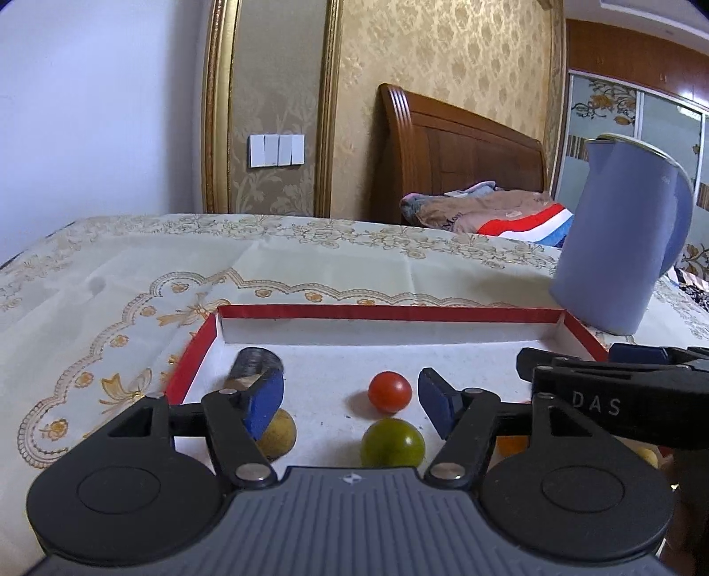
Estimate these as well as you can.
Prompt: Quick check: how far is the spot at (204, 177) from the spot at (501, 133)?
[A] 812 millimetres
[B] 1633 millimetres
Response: [B] 1633 millimetres

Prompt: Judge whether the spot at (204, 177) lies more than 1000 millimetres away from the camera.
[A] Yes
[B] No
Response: [B] No

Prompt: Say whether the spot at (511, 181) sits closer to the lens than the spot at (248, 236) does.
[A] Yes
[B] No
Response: [B] No

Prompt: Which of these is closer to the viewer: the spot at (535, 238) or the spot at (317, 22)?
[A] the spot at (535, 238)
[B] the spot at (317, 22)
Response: [B] the spot at (317, 22)

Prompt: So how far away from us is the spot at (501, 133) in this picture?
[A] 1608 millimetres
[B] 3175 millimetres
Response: [A] 1608 millimetres

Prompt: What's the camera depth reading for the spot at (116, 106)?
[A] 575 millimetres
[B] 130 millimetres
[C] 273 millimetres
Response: [A] 575 millimetres

